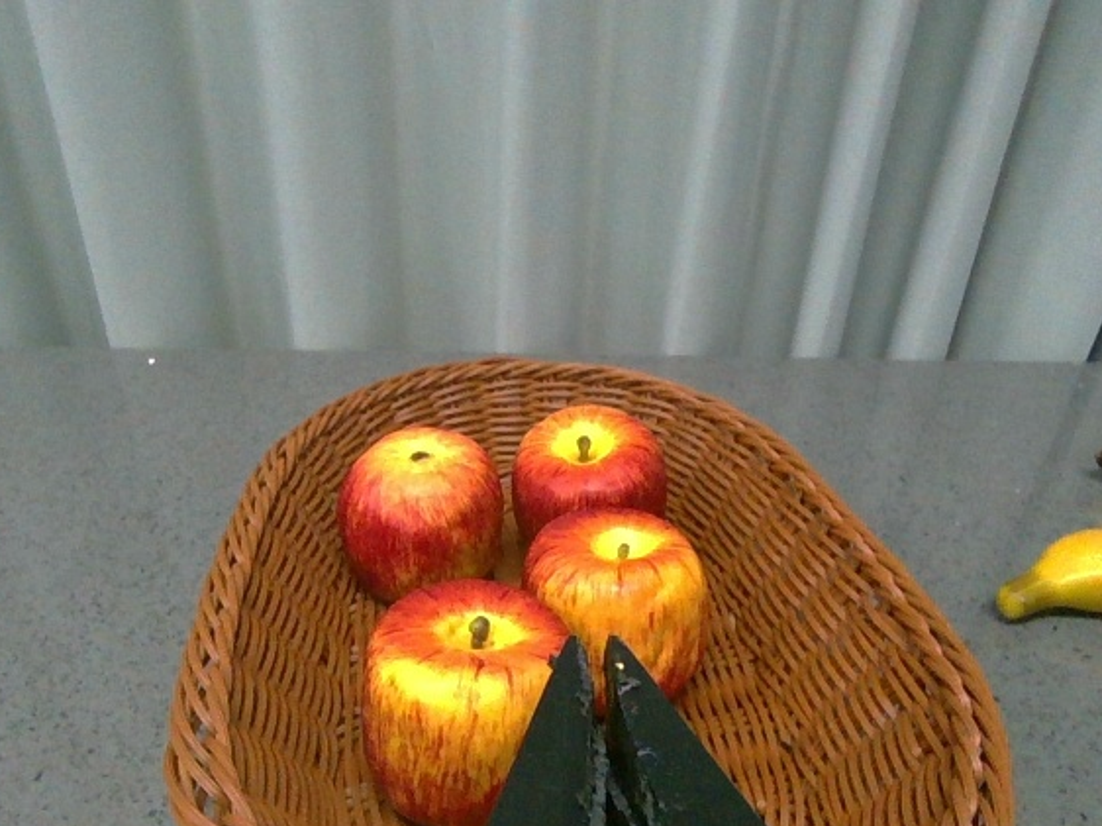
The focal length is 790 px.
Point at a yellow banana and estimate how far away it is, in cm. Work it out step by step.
Position in the image: (1085, 573)
Edges: (1064, 537), (1067, 608)
Span in the image = sqrt((1067 - 1064)^2 + (608 - 537)^2) = 71 px
True span: about 3.3 cm
Distance = focal length * true span / span in the image = 790 * 3.3 / 71 = 36.7 cm
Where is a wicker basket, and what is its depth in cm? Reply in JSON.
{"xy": [836, 695], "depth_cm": 26.6}
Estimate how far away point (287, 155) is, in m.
0.561
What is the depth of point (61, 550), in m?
0.391
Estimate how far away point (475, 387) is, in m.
0.425
